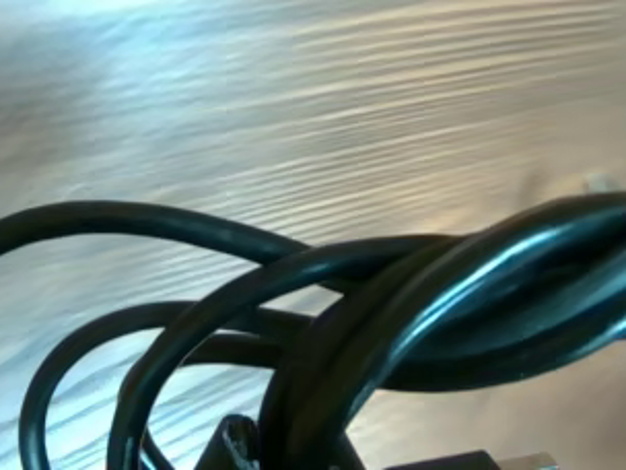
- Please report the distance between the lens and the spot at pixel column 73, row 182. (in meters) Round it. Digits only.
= 0.20
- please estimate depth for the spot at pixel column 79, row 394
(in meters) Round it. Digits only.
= 0.22
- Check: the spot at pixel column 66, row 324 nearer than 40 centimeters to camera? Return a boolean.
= True
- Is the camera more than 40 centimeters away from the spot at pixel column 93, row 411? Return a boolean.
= False
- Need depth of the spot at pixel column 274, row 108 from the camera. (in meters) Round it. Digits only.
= 0.22
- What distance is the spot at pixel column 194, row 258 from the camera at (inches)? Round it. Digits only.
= 9
